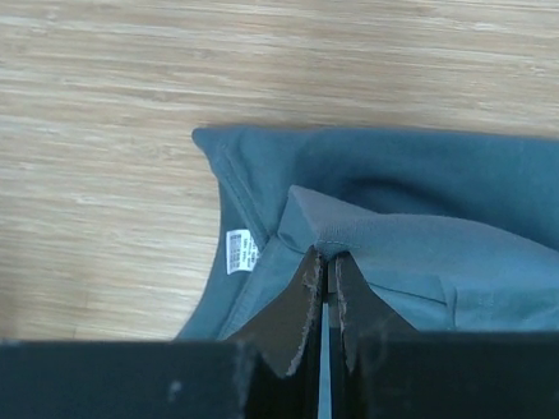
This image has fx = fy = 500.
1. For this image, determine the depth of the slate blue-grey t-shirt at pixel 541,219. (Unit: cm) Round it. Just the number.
29
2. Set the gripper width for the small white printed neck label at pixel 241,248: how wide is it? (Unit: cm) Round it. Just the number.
2
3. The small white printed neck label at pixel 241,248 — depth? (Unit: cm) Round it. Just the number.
31
